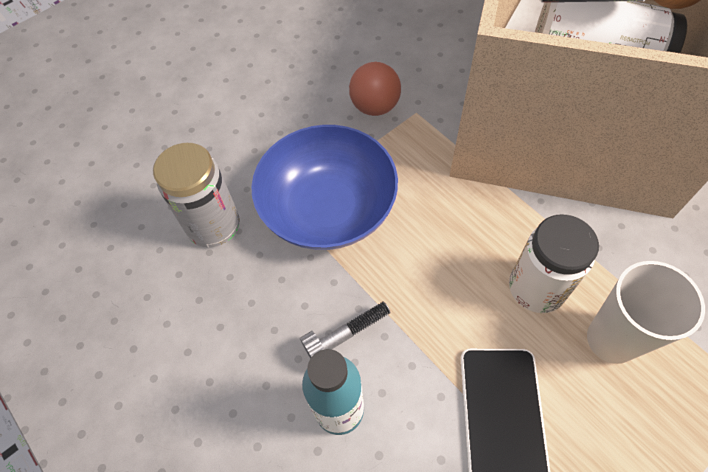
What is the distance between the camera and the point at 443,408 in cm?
55.3

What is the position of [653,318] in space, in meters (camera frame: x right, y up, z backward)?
(0.292, -0.080, -0.544)

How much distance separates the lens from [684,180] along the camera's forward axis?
584mm

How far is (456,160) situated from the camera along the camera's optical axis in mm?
652

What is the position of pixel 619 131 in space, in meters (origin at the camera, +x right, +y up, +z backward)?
(0.261, 0.102, -0.548)

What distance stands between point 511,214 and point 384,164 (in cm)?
16.0

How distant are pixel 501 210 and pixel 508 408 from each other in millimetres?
230

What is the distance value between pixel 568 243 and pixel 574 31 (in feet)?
0.878

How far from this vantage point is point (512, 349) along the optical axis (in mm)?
571

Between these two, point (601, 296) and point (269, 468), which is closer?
point (269, 468)

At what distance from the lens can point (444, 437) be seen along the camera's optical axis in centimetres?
54.0

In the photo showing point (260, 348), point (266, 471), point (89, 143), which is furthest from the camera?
point (89, 143)

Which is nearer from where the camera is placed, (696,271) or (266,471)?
(266,471)

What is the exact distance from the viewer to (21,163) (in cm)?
71.8

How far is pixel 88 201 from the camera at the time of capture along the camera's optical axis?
0.686 meters

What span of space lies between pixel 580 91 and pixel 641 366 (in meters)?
0.283

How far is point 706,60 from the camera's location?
1.526 ft
